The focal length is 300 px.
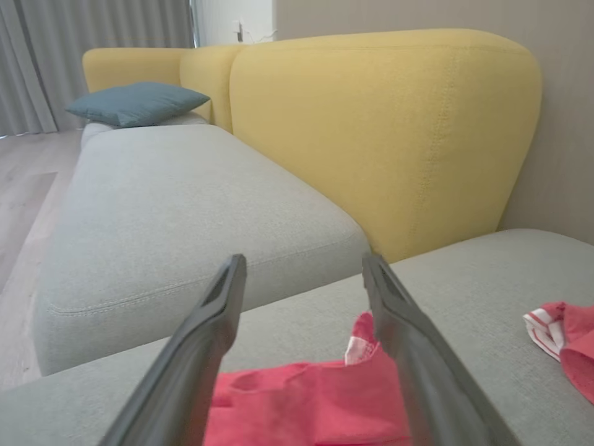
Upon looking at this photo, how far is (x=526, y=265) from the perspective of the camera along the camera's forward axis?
16.59 inches

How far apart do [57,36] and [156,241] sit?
3.203 meters

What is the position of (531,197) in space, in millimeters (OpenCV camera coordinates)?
(510, -55, 639)

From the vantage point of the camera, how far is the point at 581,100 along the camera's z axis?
53.6 centimetres

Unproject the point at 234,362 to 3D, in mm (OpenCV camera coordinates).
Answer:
(-57, 128, 272)

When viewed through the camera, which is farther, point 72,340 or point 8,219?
point 8,219

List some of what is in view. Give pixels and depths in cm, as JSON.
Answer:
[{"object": "blue pillow", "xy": [135, 103], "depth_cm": 131.5}, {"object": "yellow backrest", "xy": [388, 136], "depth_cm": 55.0}]

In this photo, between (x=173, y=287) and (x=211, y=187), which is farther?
(x=211, y=187)

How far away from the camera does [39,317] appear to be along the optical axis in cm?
39.3

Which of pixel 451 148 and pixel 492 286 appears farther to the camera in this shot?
pixel 451 148

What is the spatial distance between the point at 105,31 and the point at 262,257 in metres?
3.272

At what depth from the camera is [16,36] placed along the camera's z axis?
2410 millimetres

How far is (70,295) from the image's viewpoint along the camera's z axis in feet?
1.302

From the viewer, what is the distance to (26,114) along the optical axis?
8.692 feet

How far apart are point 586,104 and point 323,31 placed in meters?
0.954

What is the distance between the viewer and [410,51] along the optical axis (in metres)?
0.516

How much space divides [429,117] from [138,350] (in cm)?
51.6

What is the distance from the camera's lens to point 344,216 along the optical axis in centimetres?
62.2
